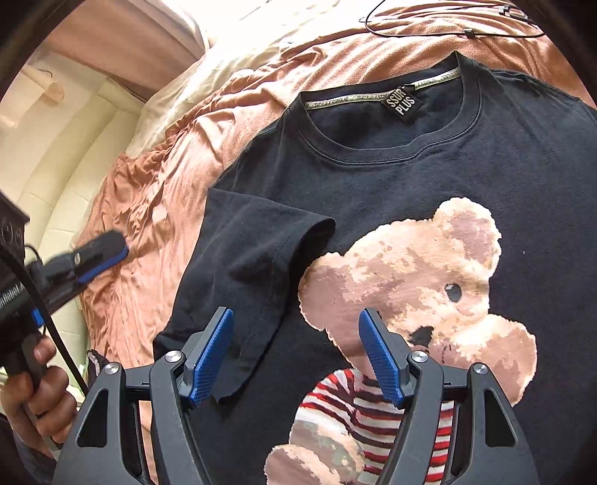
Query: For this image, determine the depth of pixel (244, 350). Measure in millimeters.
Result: 175
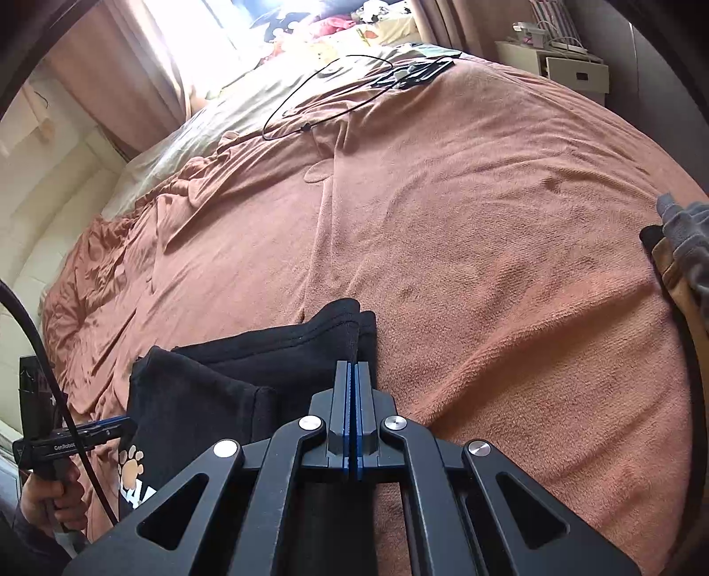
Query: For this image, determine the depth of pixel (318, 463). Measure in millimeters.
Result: 77
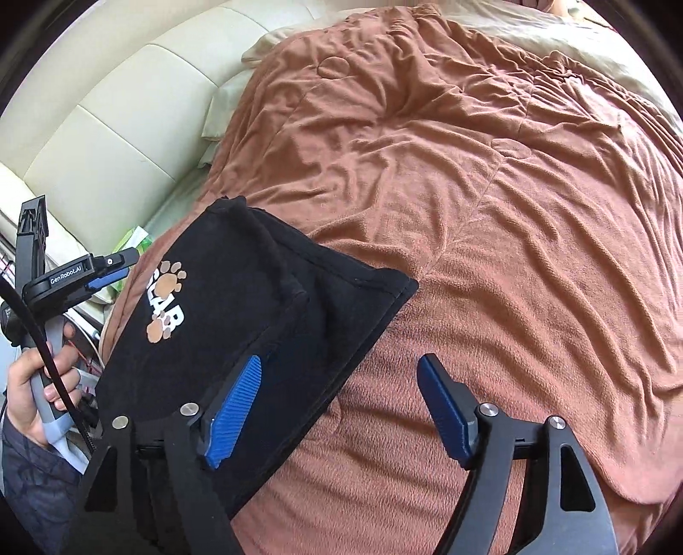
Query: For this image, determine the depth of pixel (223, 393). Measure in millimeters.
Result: 93
